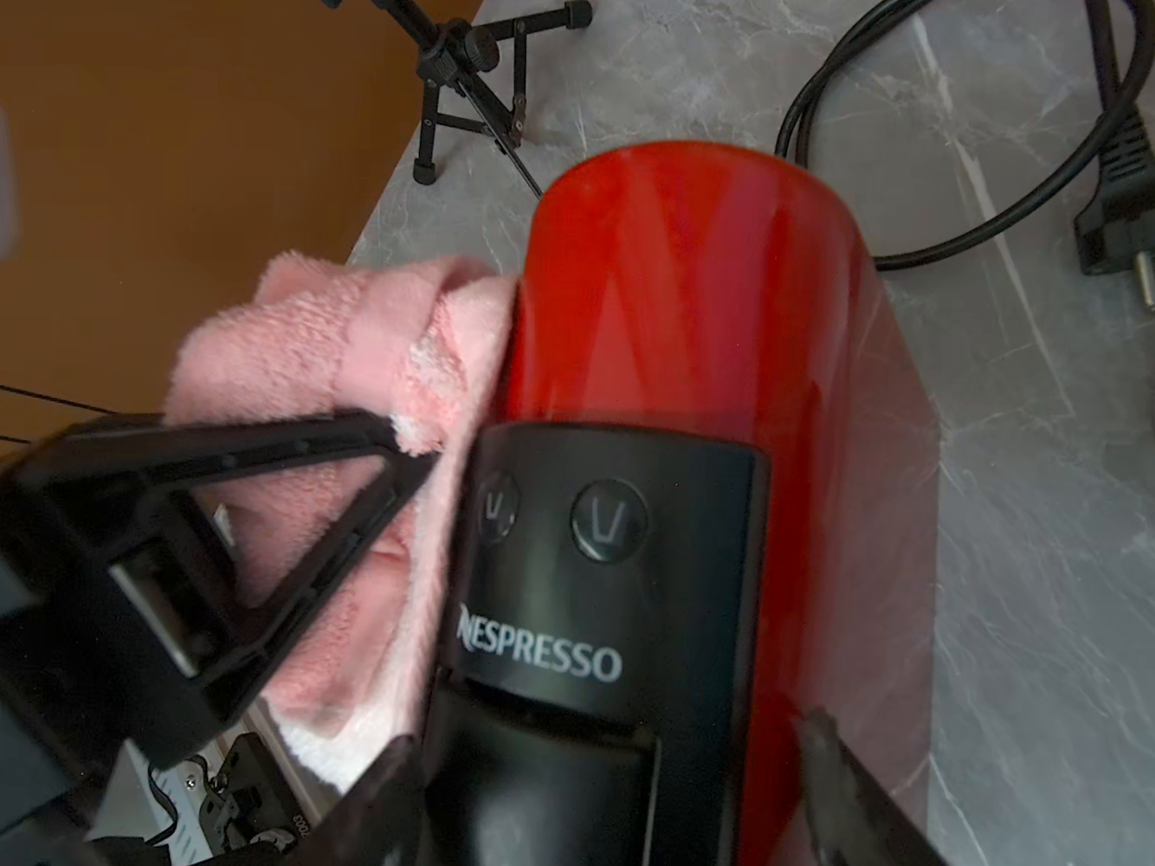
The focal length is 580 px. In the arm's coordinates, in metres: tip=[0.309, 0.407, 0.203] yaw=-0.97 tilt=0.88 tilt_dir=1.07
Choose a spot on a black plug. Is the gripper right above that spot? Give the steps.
Black plug: at (1145, 221)
Spot straight below the gripper: (618, 767)
Gap right in the picture ~ 0.132 m
Gap up in the picture ~ 0.153 m
Picture right, in the arm's axes = (cos(yaw), sin(yaw)) = (cos(-0.97), sin(-0.97)) = (0.565, -0.825)
Picture up, in the arm's axes = (-sin(yaw), cos(yaw)) = (0.825, 0.565)
Move = gap right * picture right + gap up * picture up = 0.132 * (0.565, -0.825) + 0.153 * (0.825, 0.565) = (0.201, -0.022) m
Goal = tip + move = (0.309, 0.407) + (0.201, -0.022) = (0.510, 0.385) m
Length of the move = sqrt(0.201**2 + (-0.022)**2) = 0.202 m
Lined up (within 0.02 m)? 0.202 >= 0.02, so no
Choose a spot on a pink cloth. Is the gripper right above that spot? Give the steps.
Pink cloth: at (383, 340)
Spot straight below the gripper: (618, 767)
Gap right in the picture ~ -0.054 m
Gap up in the picture ~ 0.078 m
Picture right, in the arm's axes = (cos(yaw), sin(yaw)) = (cos(-0.97), sin(-0.97)) = (0.565, -0.825)
Picture up, in the arm's axes = (-sin(yaw), cos(yaw)) = (0.825, 0.565)
Move = gap right * picture right + gap up * picture up = -0.054 * (0.565, -0.825) + 0.078 * (0.825, 0.565) = (0.034, 0.089) m
Goal = tip + move = (0.309, 0.407) + (0.034, 0.089) = (0.343, 0.496) m
Length of the move = sqrt(0.034**2 + 0.089**2) = 0.095 m
Lined up (within 0.02 m)? 0.095 >= 0.02, so no
